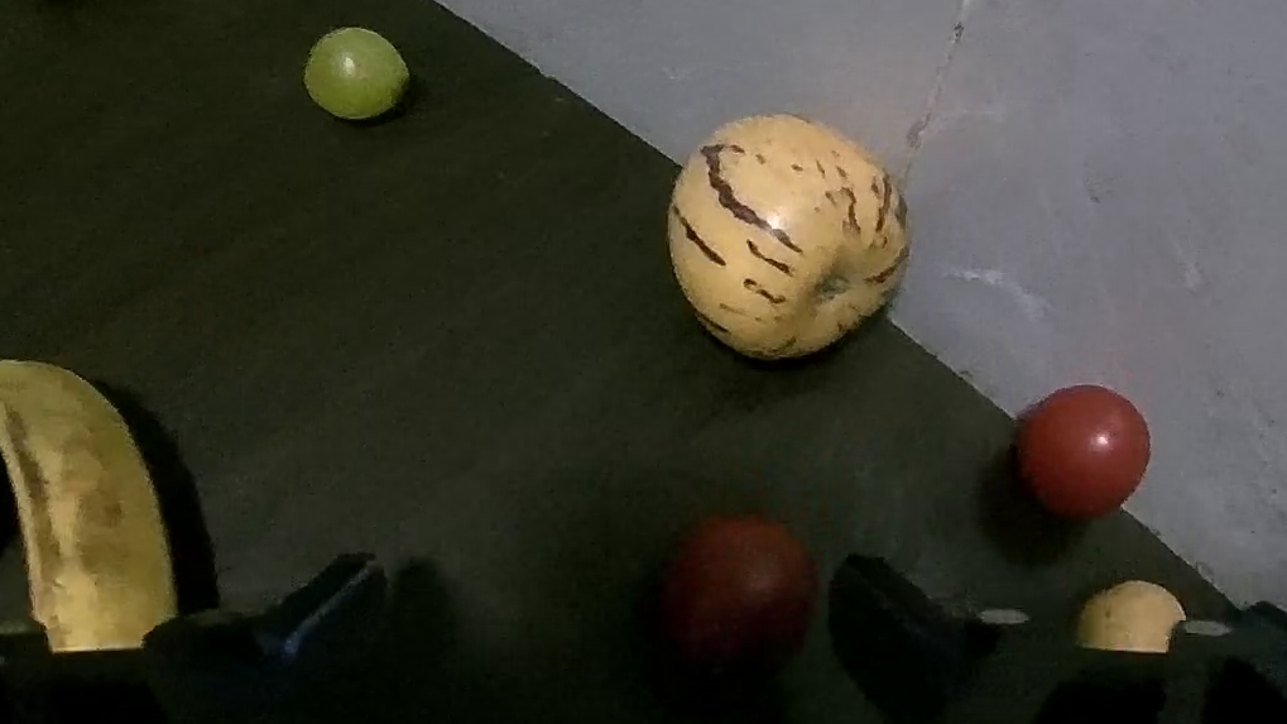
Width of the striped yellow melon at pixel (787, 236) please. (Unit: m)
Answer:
Around 0.050m.
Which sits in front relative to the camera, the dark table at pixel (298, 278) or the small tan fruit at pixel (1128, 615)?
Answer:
The small tan fruit.
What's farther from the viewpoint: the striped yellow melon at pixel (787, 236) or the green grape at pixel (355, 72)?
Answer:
The green grape.
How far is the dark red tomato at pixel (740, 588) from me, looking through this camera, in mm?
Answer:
Around 160mm.
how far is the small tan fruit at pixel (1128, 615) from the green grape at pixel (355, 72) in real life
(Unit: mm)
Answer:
Around 230mm.
